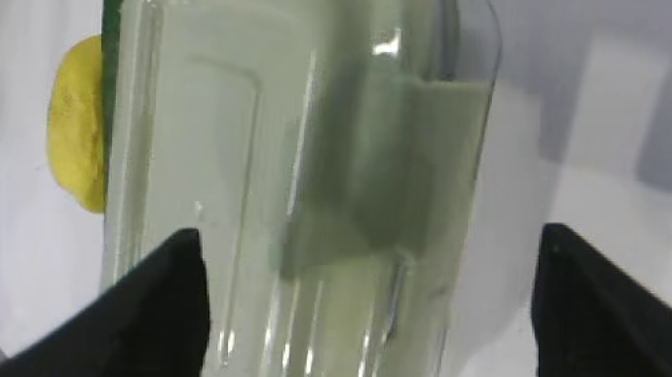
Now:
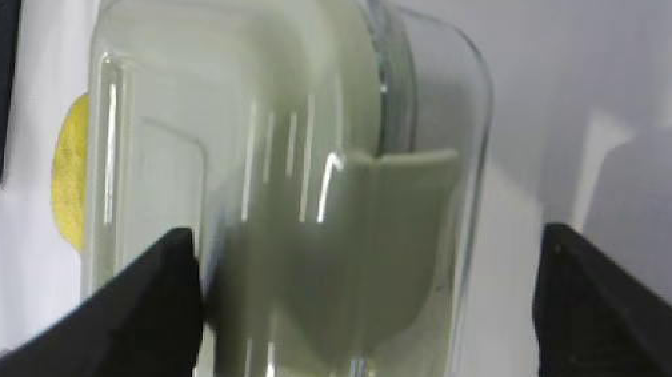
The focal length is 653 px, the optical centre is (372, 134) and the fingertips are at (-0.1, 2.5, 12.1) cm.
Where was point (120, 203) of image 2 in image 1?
[156, 137]
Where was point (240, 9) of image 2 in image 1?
out of view
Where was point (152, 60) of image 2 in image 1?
[202, 1]
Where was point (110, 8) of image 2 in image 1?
out of view
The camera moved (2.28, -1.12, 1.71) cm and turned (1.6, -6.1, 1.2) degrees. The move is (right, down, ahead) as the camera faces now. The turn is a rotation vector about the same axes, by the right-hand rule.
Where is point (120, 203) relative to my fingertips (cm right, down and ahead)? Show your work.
In image 1: (156, 137)
Lens distortion: small
Without the rotation = (156, 137) rotated by (-1.6, 6.1, -1.2) degrees = (231, 159)
Disparity in x = 231 - 120 = 111 px
Pixels from centre = 231 - 372 = -141 px
Depth = (focal length * move right - pixels from centre * move ahead) / disparity = (653 * 2.28 - (-141) * 1.71) / 111 = (1488.84 - (-241.11)) / 111 = 1729.95 / 111 = 15.6 cm
Right of the camera = (x - centre x) * depth / focal length = (120 - 372) * 15.6 / 653 = -6.0 cm
Down from the camera = (y - centre y) * depth / focal length = (203 - 134) * 15.6 / 653 = 1.6 cm
Offset = (right, down, depth) - fingertips = (-6.0, 1.6, 15.6) - (-0.1, 2.5, 12.1) = (-5.9, -0.9, 3.5) cm
Between the fingers? no
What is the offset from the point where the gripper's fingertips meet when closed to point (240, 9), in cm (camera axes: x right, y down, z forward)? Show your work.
In image 1: out of view, so can't triangulate
Estimated depth ~ 11.0 cm
Right of the camera = (x - centre x) * depth / focal length = (240 - 372) * 11.0 / 653 = -2.2 cm
Down from the camera = (y - centre y) * depth / focal length = (9 - 134) * 11.0 / 653 = -2.1 cm
Offset = (right, down, depth) - fingertips = (-2.2, -2.1, 11.0) - (-0.1, 2.5, 12.1) = (-2.1, -4.6, -1.1) cm
Between the fingers? no
